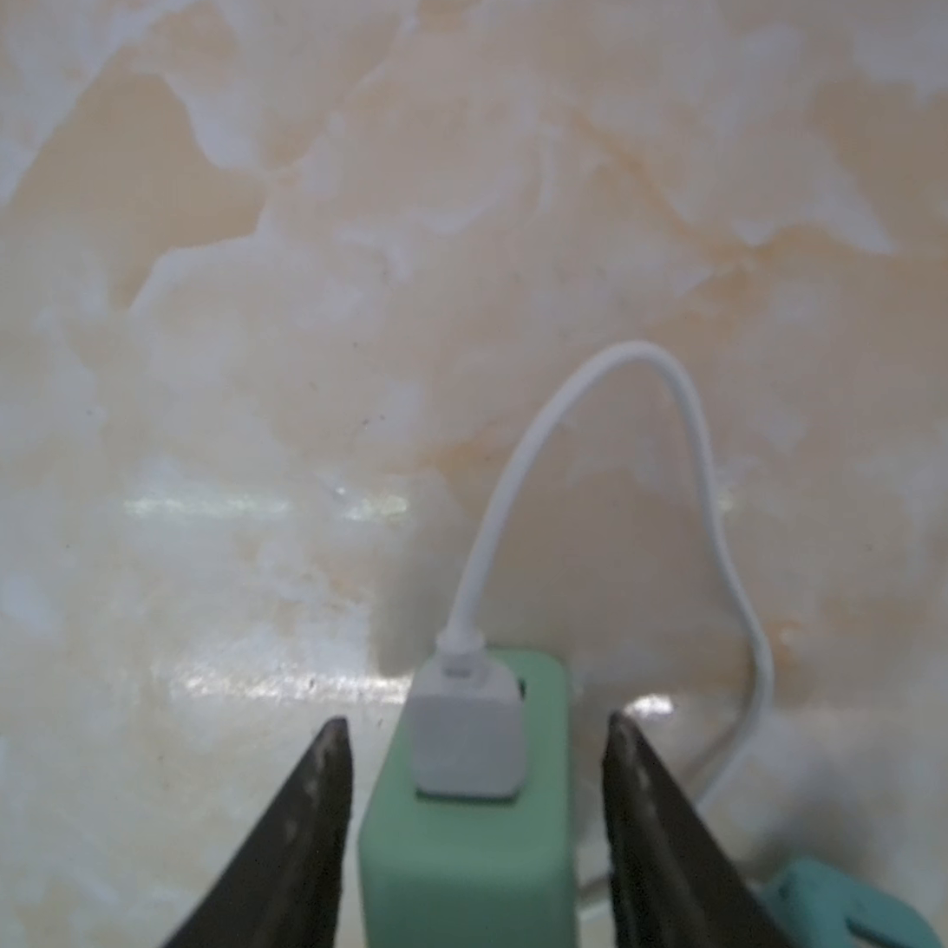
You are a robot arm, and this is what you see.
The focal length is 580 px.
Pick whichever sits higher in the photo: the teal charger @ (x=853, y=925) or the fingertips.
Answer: the fingertips
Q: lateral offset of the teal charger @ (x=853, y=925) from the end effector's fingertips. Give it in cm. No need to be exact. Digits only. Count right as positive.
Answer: 6
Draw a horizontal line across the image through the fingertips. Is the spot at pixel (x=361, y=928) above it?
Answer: no
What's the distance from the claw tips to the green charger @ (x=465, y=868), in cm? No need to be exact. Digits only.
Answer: 3
